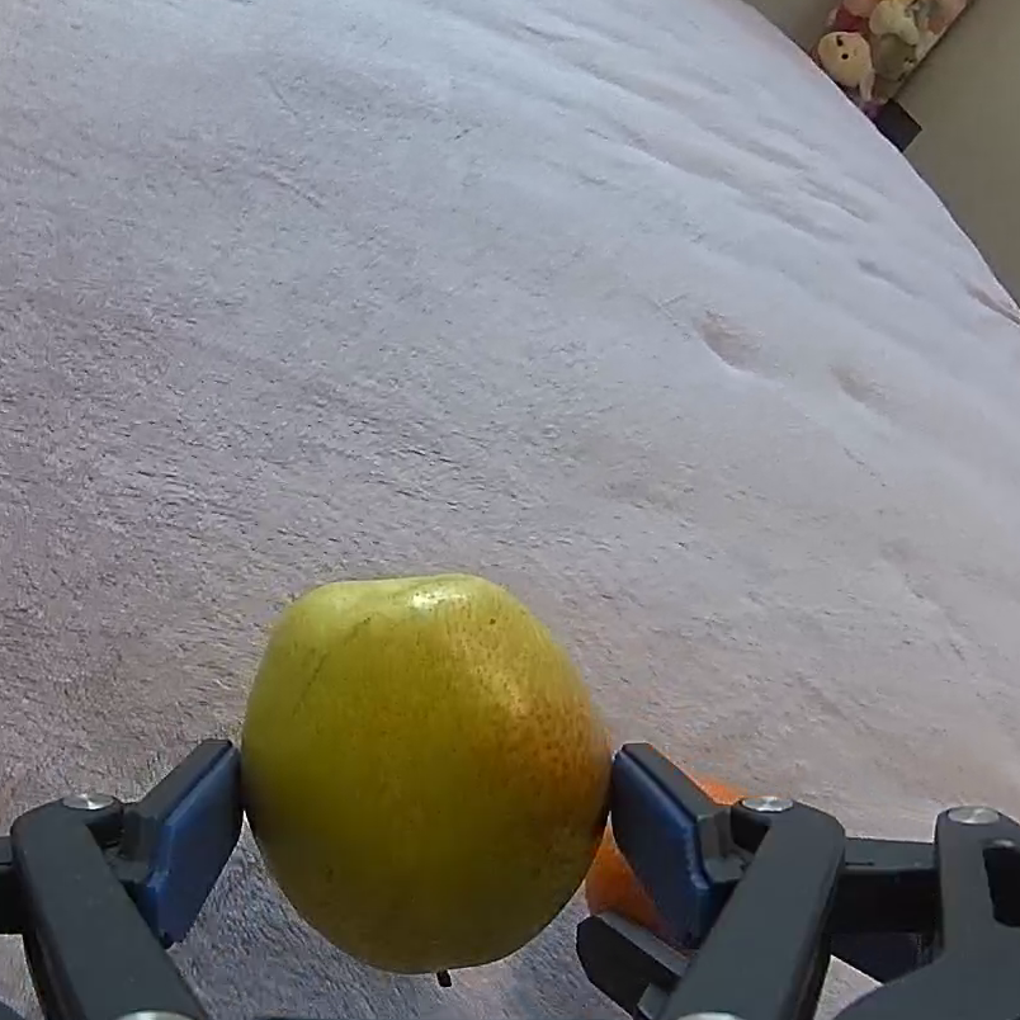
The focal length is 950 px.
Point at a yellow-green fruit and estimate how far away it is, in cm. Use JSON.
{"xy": [419, 745], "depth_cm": 12.6}
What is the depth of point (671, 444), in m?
0.36
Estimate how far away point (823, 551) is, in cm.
36.8
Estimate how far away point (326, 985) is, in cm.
18.7
